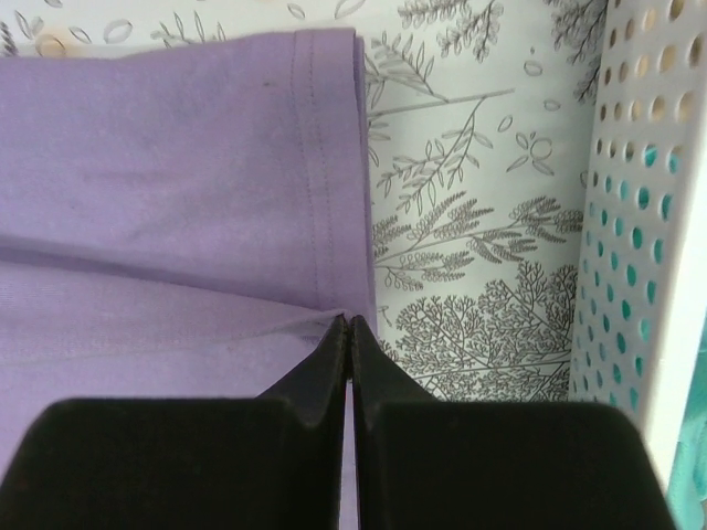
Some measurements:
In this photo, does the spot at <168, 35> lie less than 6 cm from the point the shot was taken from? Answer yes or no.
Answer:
No
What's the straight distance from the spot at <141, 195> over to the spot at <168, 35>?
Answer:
~57 mm
